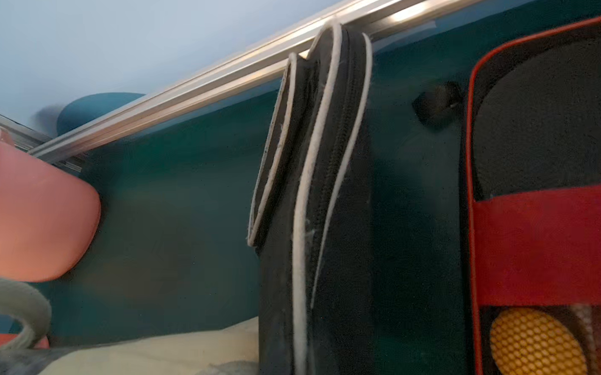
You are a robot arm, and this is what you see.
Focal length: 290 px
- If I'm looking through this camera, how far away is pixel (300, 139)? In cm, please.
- 12.8 centimeters.
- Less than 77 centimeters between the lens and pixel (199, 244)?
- Yep.
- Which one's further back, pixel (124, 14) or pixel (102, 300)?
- Pixel (102, 300).
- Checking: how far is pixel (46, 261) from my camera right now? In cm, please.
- 43.0 centimeters.
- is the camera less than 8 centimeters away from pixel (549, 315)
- Nope.
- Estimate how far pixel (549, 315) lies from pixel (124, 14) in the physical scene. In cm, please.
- 47.3 centimeters.
